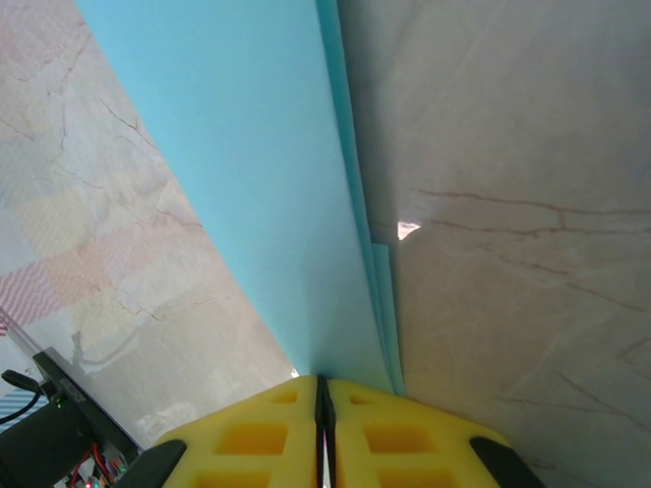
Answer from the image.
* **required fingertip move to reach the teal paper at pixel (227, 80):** left by 17 mm, up by 68 mm, forward by 5 mm
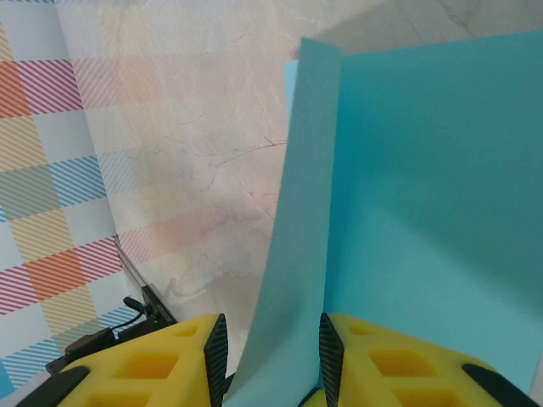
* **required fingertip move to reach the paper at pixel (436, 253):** right by 53 mm, up by 10 mm, forward by 22 mm
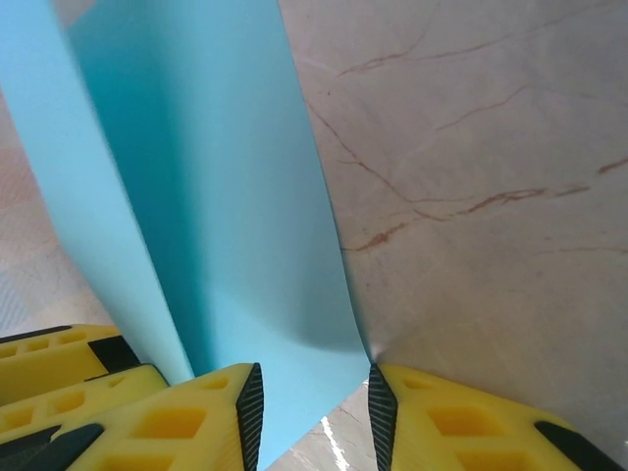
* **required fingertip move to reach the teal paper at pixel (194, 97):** left by 28 mm, up by 62 mm, forward by 26 mm
